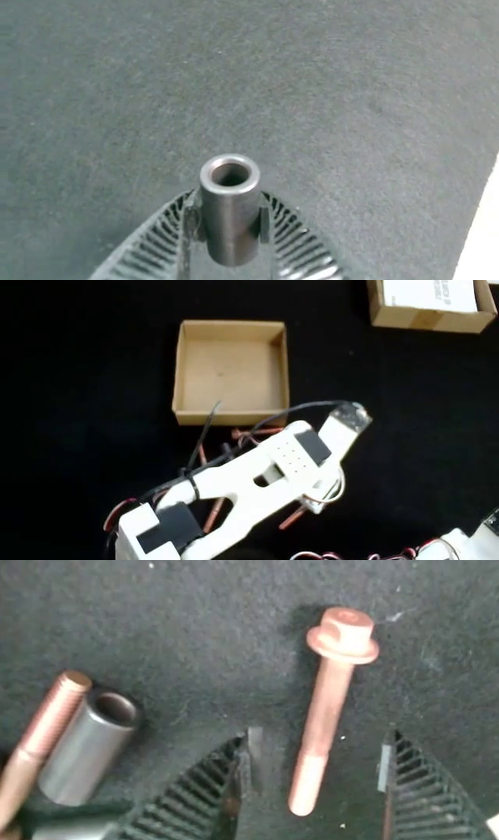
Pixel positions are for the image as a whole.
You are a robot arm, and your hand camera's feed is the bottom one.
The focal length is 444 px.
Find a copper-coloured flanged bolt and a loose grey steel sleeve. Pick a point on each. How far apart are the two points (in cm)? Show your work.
Copper-coloured flanged bolt: pixel (330, 698), depth ≈ 13.8 cm
Loose grey steel sleeve: pixel (90, 747), depth ≈ 13.7 cm
Difference across the image ≈ 7.5 cm
Depth difference = 13.8 − 13.7 = 0.1 cm
Straight-line distance = √(difference across the image² + depth difference²) = √(7.5² + 0.1²) = 7.5 cm
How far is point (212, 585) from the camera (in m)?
0.133
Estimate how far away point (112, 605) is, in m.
0.135
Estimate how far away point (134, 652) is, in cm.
14.1
